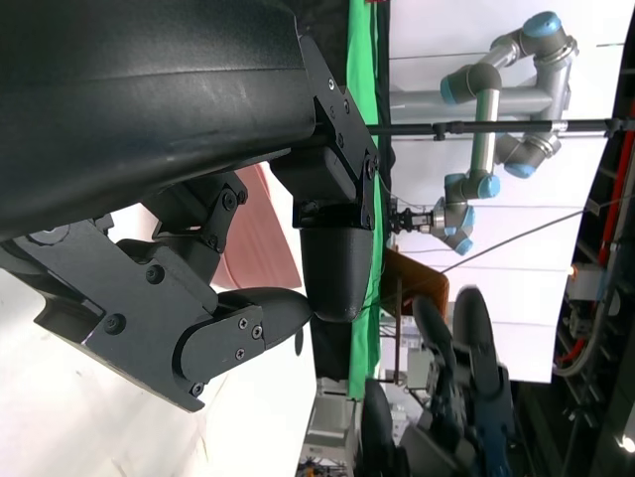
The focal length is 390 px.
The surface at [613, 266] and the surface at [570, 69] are 3.4 m apart.
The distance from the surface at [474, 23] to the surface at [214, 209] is 2.2 m.
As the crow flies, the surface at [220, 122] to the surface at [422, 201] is 2.1 m.
